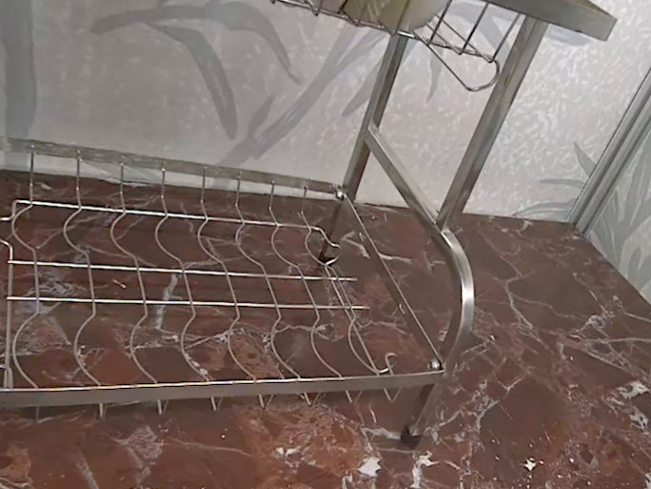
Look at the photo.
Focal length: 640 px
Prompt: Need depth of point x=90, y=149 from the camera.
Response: 674 mm

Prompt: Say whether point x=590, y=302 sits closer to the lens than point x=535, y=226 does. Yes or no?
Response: yes

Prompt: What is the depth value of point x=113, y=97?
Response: 696 mm

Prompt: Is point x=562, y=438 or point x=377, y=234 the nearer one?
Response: point x=562, y=438

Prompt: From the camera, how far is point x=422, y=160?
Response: 884 mm

